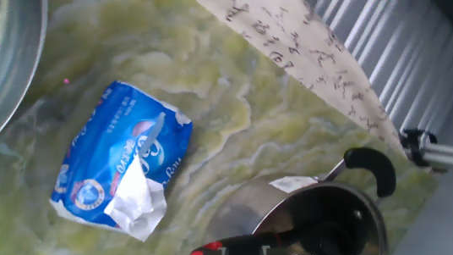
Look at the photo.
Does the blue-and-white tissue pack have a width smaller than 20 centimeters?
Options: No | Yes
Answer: Yes
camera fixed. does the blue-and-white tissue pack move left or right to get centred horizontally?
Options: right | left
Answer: right
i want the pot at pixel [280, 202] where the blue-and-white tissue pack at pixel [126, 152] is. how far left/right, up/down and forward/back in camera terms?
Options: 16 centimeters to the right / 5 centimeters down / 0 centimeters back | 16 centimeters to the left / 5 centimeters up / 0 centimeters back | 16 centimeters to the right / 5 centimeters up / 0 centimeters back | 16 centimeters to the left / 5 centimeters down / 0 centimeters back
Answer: 16 centimeters to the left / 5 centimeters up / 0 centimeters back
